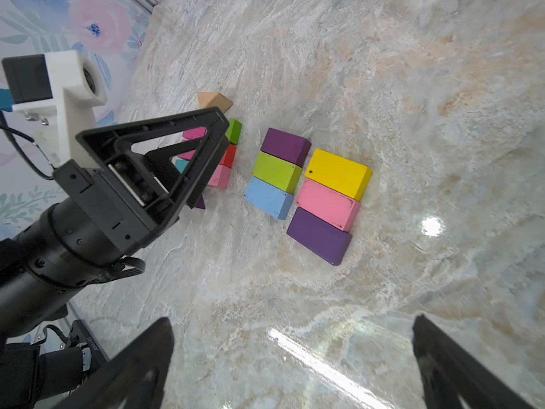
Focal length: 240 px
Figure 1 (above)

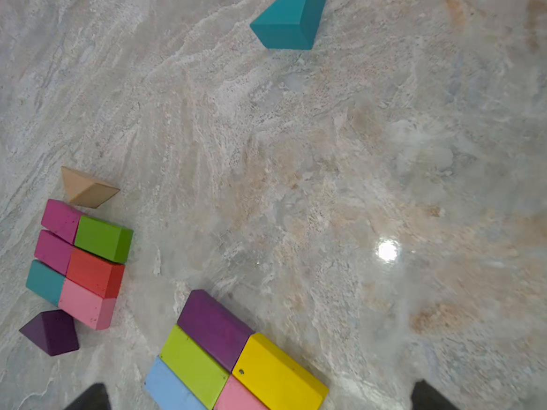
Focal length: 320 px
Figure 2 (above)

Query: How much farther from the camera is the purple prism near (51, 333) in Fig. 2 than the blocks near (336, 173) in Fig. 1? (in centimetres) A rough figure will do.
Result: 6
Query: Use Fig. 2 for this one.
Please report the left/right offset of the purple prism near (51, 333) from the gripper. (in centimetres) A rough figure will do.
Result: left 21
